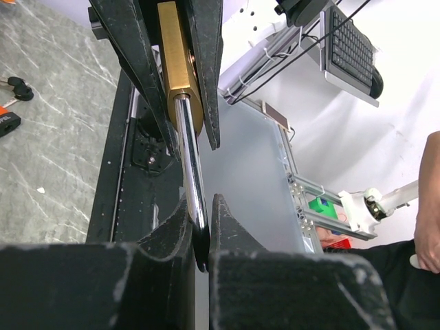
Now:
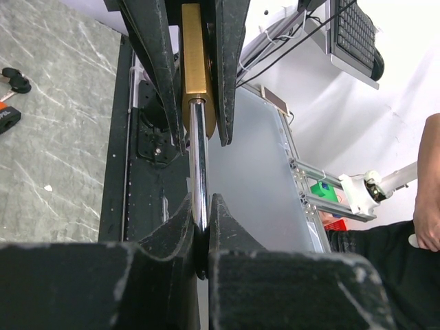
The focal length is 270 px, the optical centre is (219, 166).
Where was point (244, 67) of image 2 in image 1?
[244, 83]
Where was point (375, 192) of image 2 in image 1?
[375, 210]
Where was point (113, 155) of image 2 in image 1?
[108, 162]
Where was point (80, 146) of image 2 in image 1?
[76, 151]
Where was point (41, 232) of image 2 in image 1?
[30, 232]
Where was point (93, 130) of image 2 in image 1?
[89, 137]
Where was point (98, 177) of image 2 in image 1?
[91, 182]
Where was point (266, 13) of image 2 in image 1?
[255, 29]
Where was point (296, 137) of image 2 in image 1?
[298, 153]
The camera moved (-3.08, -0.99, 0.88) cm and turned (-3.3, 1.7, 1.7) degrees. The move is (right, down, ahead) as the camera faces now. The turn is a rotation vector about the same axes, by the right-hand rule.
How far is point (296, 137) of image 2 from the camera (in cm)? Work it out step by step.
In image 1: (298, 153)
Lens distortion: small
Without the rotation = (298, 153) rotated by (3.3, -1.7, -1.7) degrees = (289, 135)
Parallax in x = 289 - 296 = -7 px, too small to triangulate
Depth ≈ 129.5 cm
